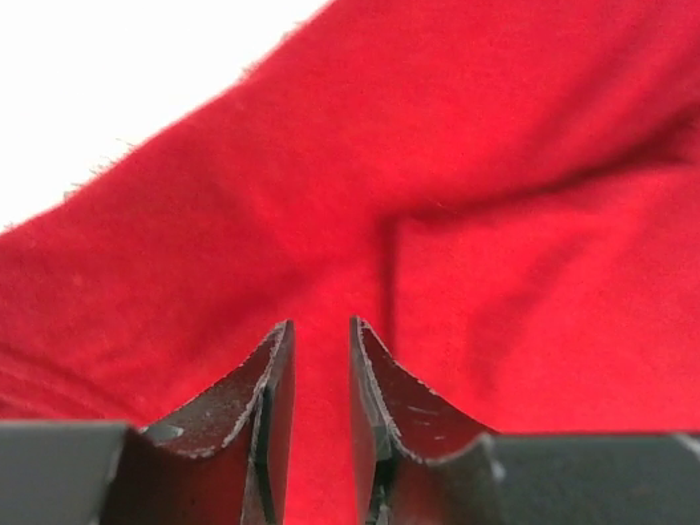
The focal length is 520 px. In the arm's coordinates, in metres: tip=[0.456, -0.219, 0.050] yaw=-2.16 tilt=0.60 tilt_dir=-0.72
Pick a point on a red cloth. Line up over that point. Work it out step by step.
Red cloth: pixel (484, 158)
Where the gripper would land: (311, 291)
Gap right in the picture ≈ 0.058 m
Gap up in the picture ≈ 0.045 m
Picture right, in the arm's axes = (cos(yaw), sin(yaw)) = (cos(-2.16), sin(-2.16)) = (-0.556, -0.831)
Picture up, in the arm's axes = (-sin(yaw), cos(yaw)) = (0.831, -0.556)
Move = gap right * picture right + gap up * picture up = 0.058 * (-0.556, -0.831) + 0.045 * (0.831, -0.556) = (0.005, -0.073) m
Goal = tip + move = (0.456, -0.219) + (0.005, -0.073) = (0.461, -0.292) m
Length of the move = sqrt(0.005^2 + (-0.073)^2) = 0.073 m
Lined up already (within 0.02 m)? 0.073 >= 0.02, so no
